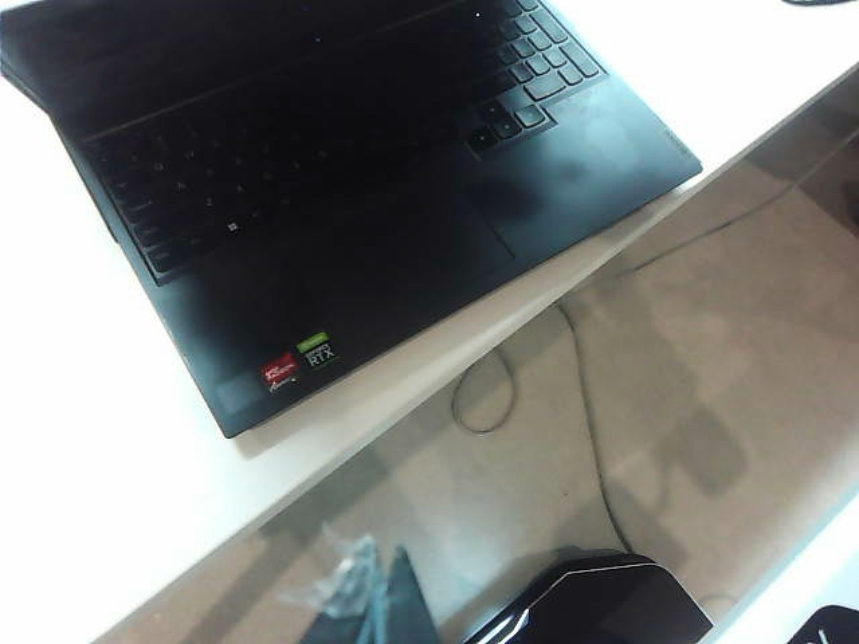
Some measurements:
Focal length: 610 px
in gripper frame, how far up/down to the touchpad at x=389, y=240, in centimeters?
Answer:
Shift 5.7 centimeters down.
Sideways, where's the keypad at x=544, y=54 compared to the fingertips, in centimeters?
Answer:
Around 8.1 centimeters right.
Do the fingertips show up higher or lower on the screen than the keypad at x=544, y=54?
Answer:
The fingertips are lower in the 2D image.
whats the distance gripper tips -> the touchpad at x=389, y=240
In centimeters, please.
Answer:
Looks like 29.4 centimeters.
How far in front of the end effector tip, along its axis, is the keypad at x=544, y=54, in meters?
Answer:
The keypad at x=544, y=54: 0.429 meters.
